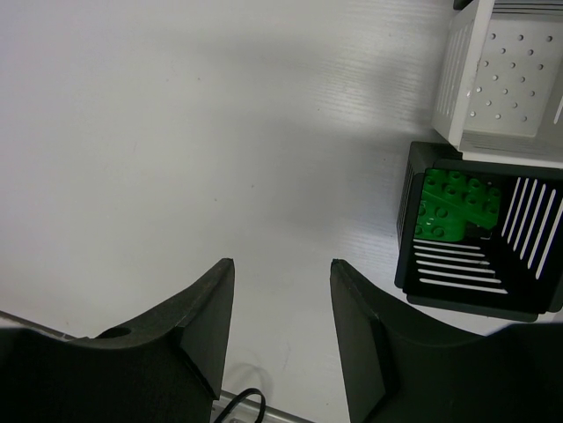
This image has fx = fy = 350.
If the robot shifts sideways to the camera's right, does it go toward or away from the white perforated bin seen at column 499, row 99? toward
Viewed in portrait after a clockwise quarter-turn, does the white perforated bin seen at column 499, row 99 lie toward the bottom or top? bottom
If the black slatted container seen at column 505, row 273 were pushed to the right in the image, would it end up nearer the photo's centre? no
